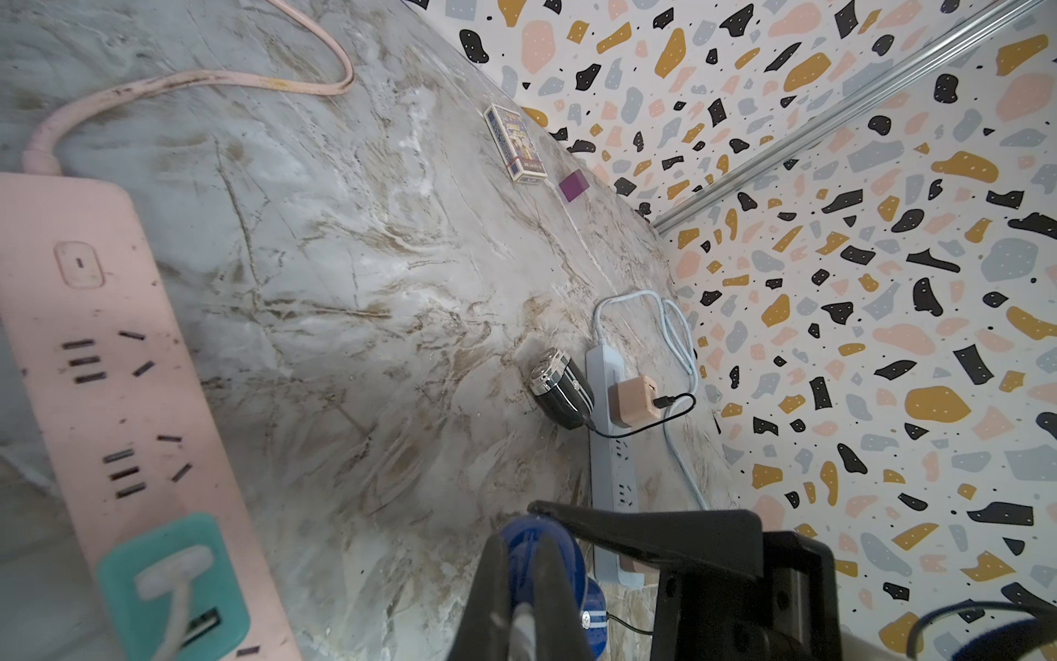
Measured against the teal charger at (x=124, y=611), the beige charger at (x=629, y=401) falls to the right in the image.
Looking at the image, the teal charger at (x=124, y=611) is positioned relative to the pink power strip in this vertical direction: down.
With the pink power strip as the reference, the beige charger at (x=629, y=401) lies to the right in the picture.
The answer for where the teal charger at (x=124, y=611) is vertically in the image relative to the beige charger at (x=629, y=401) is down.
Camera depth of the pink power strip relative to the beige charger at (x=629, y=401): closer.
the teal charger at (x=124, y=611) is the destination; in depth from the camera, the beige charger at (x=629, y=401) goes closer
